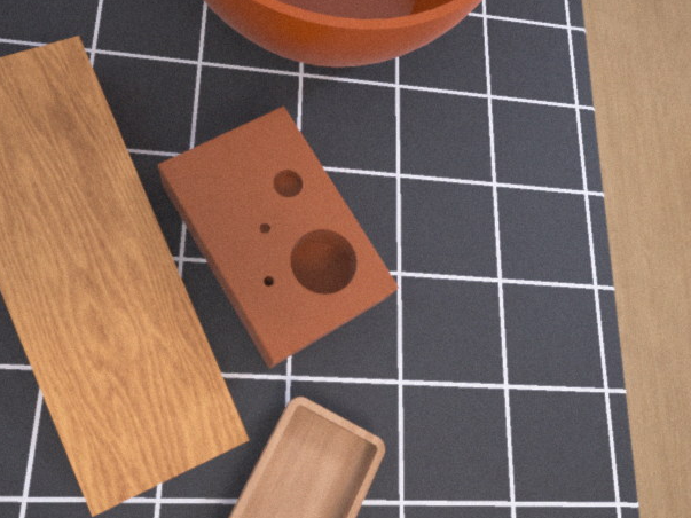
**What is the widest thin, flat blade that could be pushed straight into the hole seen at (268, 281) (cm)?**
approx. 0.4 cm

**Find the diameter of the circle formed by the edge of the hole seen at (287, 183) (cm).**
approx. 1.3 cm

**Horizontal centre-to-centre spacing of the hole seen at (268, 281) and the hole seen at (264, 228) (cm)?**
approx. 2.4 cm

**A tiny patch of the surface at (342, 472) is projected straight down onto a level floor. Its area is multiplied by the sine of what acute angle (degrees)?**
approx. 90 degrees

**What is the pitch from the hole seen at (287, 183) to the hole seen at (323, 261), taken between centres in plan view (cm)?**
approx. 3.9 cm

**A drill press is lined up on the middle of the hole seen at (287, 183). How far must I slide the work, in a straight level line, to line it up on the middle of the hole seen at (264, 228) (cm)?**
approx. 2.4 cm

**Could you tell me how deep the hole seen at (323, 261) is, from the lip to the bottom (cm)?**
approx. 2.0 cm

